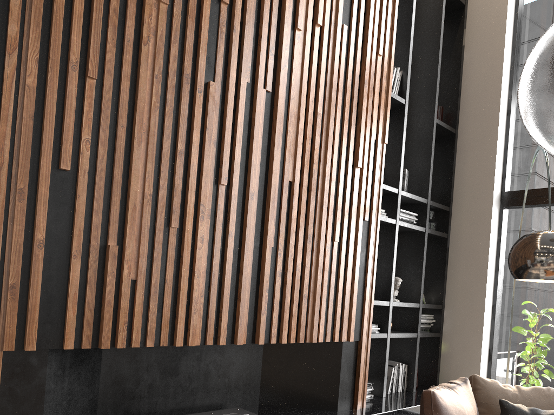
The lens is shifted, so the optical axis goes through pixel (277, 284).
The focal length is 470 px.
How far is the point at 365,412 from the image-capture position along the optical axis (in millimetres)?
3710

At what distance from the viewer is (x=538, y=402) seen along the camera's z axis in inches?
118

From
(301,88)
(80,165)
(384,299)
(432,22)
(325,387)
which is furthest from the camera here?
(432,22)

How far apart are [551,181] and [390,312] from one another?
2028 millimetres

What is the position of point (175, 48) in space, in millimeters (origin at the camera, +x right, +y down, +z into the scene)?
(-545, -1271, 2546)

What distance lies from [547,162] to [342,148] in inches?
59.0

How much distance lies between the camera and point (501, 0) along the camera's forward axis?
4724 millimetres

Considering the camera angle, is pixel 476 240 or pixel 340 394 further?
pixel 476 240

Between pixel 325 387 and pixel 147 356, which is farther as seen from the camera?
pixel 325 387

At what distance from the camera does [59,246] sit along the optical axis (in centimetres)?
221

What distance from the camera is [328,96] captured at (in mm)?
3375

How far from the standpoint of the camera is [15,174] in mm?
2066

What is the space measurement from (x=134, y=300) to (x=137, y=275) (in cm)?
13

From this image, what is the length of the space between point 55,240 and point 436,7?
4.43 meters

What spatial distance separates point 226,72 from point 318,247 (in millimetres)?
1290

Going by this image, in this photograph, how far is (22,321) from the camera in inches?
83.4

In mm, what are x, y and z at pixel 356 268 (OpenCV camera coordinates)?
(612, -125, 3656)

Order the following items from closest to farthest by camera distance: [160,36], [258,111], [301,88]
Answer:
[160,36]
[258,111]
[301,88]

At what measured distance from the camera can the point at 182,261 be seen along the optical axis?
8.63 feet

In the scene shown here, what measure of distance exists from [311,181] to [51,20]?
1.77 m

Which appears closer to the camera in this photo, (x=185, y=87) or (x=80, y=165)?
(x=80, y=165)

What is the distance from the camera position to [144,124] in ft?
8.05

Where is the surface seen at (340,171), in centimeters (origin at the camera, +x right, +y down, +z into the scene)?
(47, -84, 349)
